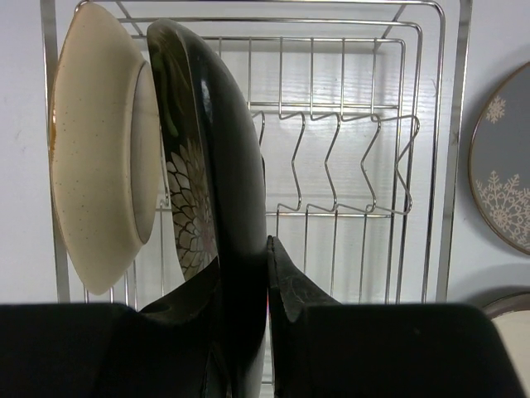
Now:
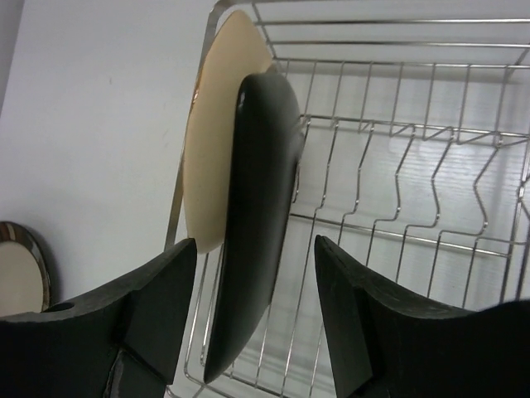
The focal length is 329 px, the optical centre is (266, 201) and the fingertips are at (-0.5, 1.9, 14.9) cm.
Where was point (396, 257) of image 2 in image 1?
[302, 230]
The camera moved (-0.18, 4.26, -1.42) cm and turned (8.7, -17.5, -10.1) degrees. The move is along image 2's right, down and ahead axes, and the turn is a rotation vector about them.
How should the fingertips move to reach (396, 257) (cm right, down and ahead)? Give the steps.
Match in image 1: (302, 230)
Lens distortion: small
Corrected for the turn = (302, 230) rotated by (-8.7, 17.5, 10.1) degrees = (402, 302)
Shift in y = 302 − 257 = 45 px
Pixels from centre = 302 − 201 = 101 px
Depth = (focal length × move down − pixels from centre × move ahead) ÷ shift = (329 × 4.26 − 101 × (-1.42)) ÷ 45 = (1401.54 − (-143.42)) ÷ 45 = 1544.96 ÷ 45 = 34.3 cm
Right of the camera = (x − centre x) × depth ÷ focal length = (396 − 266) × 34.3 ÷ 329 = 13.6 cm
Down from the camera = (y − centre y) × depth ÷ focal length = (257 − 201) × 34.3 ÷ 329 = 5.8 cm
From the fingertips = (right, down, depth) − fingertips = (13.6, 5.8, 34.3) − (-0.5, 1.9, 14.9) = (14.1, 3.9, 19.4) cm
Between the fingers? no
